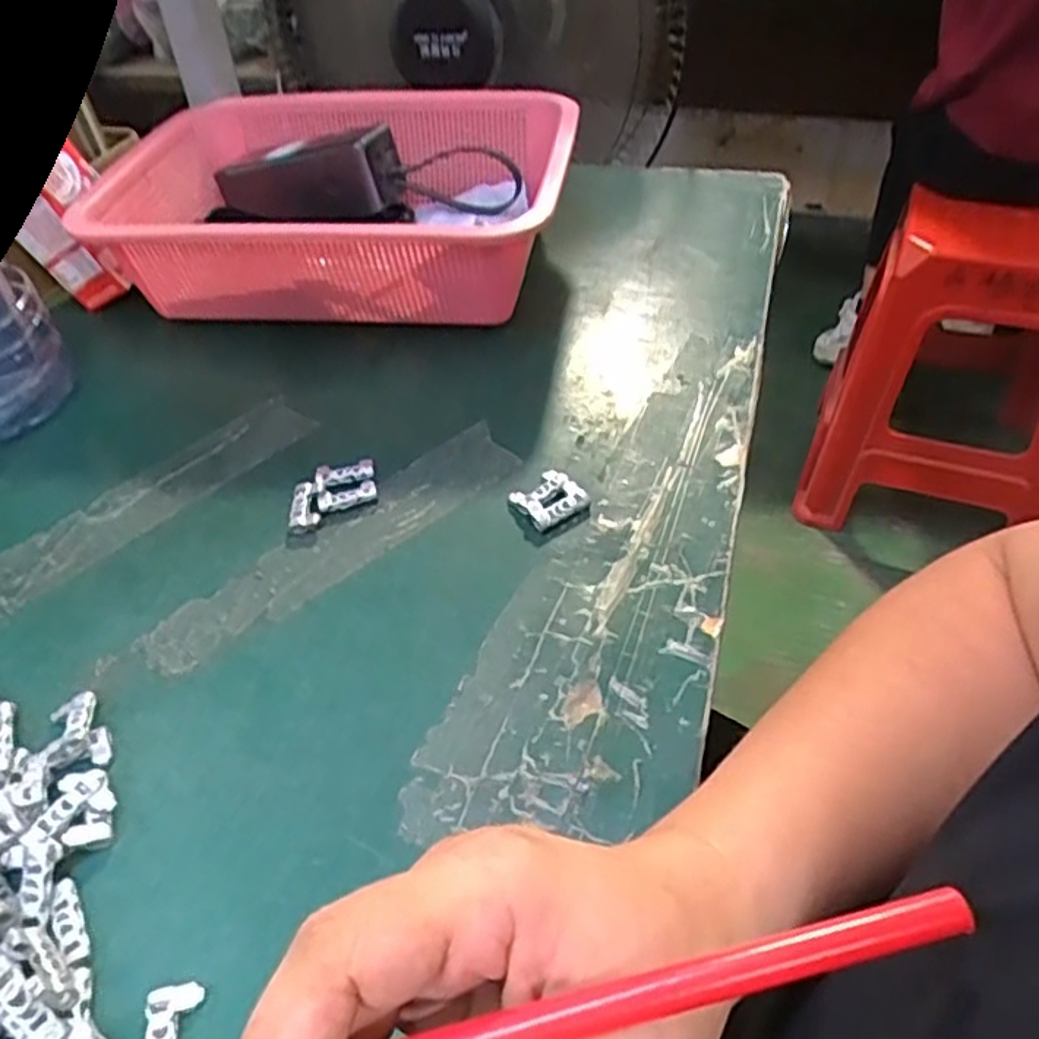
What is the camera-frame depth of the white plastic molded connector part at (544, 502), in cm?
40.7
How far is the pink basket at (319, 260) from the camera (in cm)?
56.1
